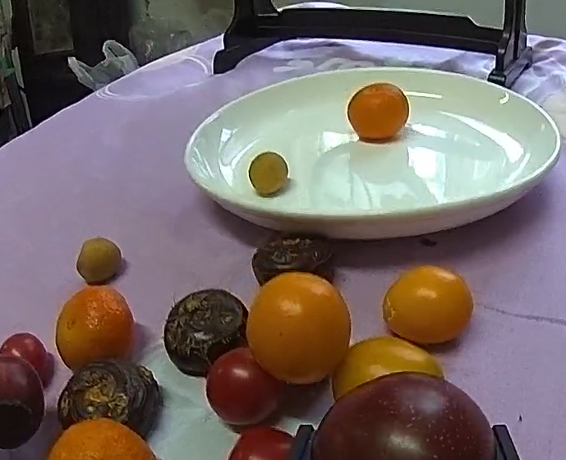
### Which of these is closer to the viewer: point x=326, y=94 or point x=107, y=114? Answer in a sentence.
Of point x=326, y=94 and point x=107, y=114, the shallower in depth is point x=326, y=94.

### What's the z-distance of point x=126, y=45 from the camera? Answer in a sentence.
Point x=126, y=45 is at a depth of 64.3 inches.

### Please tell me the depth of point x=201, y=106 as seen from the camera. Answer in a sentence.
Point x=201, y=106 lies at roughly 19.7 inches from the camera.

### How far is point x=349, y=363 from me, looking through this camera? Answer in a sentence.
From where the picture was taken, point x=349, y=363 is about 7.0 inches away.

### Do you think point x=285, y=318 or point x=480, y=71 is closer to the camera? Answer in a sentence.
Between point x=480, y=71 and point x=285, y=318, the nearer to the camera turns out to be point x=285, y=318.

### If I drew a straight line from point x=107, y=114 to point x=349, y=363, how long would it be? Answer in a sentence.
Point x=107, y=114 and point x=349, y=363 sit about 17.8 inches from each other.

